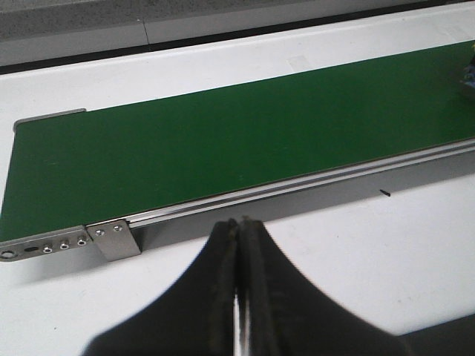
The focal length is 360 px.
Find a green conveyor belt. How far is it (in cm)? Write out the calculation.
Location: (114, 162)
Endpoints: (8, 183), (460, 89)
Span in the image = √((460 − 8)² + (183 − 89)²) = 462 px
Physical span ≈ 48.8 cm
Depth = focal length × physical span / span in the image = 360 × 48.8 / 462 = 38.0 cm
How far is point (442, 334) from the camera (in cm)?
32.4
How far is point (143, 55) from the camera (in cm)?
59.4
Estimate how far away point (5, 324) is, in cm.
33.7
